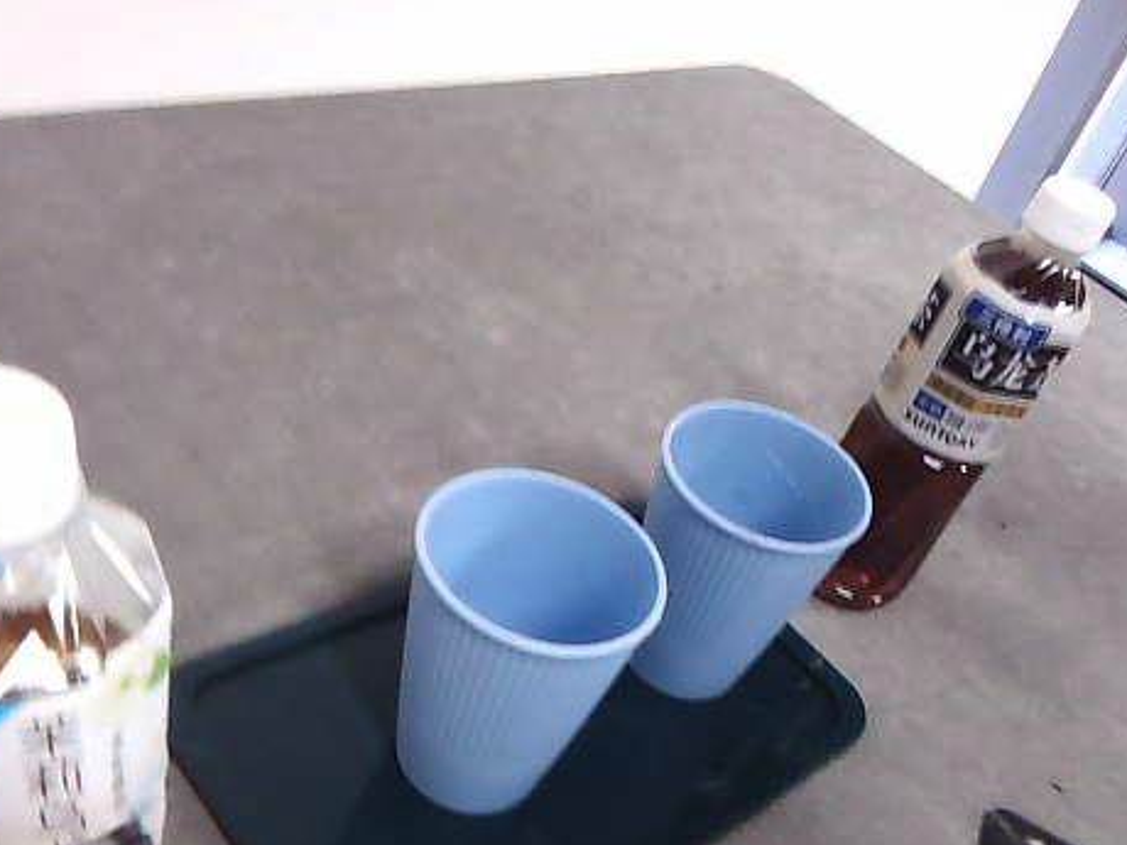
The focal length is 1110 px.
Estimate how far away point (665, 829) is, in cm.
43.1
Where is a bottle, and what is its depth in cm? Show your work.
Pixel: (1005, 309)
Endpoints: (897, 351), (1011, 428)
Apparent span = √((1011 - 897)² + (428 - 351)²) = 138 px
Physical span ≈ 5.8 cm
Distance = focal length × physical span / apparent span = 1110 × 5.8 / 138 = 46.7 cm
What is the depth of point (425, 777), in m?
0.400
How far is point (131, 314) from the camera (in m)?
0.564
